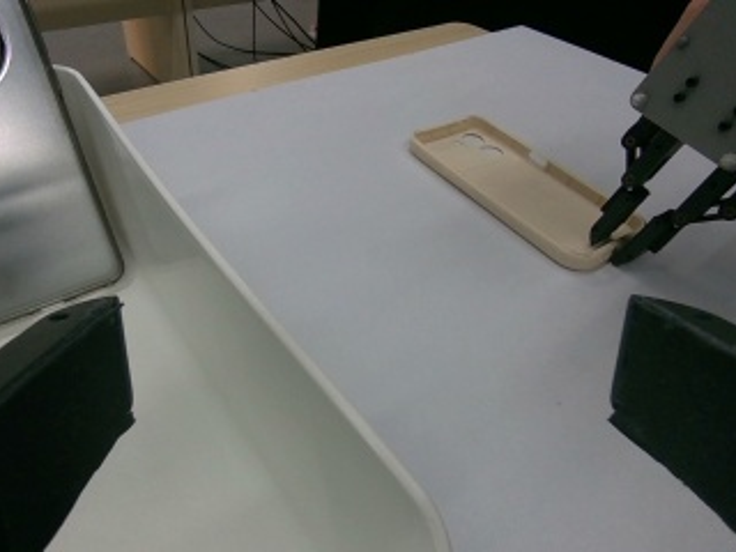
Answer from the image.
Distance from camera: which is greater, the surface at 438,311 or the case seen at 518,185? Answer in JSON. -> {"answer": "case seen at 518,185"}
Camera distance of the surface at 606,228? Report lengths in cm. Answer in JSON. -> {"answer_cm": 31.9}
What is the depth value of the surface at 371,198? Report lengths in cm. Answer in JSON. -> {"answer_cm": 34.6}
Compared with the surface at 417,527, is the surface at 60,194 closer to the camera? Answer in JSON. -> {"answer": false}
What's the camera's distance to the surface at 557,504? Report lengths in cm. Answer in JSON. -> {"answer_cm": 20.7}
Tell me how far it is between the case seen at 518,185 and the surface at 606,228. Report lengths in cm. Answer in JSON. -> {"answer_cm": 8.1}
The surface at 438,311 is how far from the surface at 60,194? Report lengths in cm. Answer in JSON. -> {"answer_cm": 20.3}
